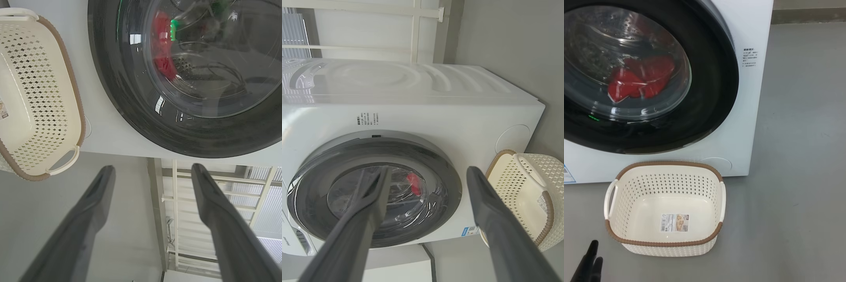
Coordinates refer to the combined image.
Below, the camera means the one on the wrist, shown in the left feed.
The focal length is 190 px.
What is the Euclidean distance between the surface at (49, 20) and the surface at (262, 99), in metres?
0.473 m

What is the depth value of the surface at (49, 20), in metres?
0.403 m

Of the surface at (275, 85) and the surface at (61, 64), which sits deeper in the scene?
The surface at (61, 64)

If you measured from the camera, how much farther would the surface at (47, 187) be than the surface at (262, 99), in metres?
0.226 m

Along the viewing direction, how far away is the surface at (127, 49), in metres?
0.379 m

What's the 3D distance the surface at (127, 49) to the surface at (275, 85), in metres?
0.301 m

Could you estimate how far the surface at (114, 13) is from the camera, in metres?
0.337 m

